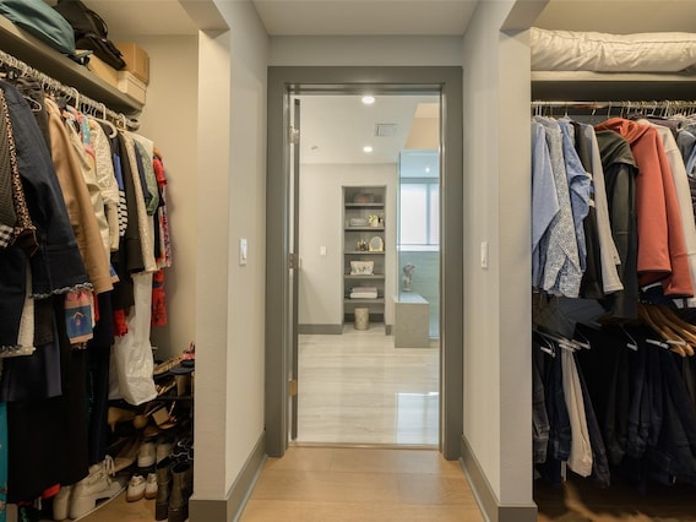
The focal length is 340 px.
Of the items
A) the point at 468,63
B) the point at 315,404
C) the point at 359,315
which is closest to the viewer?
the point at 468,63

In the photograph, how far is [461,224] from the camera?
73.8 inches

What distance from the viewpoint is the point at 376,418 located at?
2.39 metres

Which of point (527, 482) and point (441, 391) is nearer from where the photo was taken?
point (527, 482)

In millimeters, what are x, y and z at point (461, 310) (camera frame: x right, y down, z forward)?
(646, 281, 1877)

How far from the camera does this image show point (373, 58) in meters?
1.92

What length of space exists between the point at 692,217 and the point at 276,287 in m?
1.90

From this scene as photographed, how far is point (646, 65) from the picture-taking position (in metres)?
1.48

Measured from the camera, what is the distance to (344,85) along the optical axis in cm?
196

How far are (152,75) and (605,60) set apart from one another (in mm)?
2361

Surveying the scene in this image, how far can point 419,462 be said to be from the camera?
1.88 meters

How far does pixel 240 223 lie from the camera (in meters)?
1.57

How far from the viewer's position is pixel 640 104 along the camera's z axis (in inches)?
59.9

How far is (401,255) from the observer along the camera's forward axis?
4.58 meters

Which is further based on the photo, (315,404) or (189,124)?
(315,404)

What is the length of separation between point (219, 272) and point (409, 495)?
1385 millimetres

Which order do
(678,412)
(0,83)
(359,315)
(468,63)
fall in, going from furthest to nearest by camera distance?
(359,315), (468,63), (678,412), (0,83)

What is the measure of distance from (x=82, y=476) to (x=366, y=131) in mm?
3410

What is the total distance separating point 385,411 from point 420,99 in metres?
2.48

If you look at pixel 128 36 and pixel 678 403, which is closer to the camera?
pixel 678 403

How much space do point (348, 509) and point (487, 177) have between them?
1630 millimetres

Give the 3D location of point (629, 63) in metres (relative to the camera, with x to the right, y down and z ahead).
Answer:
(1.29, -0.91, 1.48)

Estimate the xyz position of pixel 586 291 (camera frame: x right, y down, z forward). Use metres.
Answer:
(0.93, 0.12, 1.27)
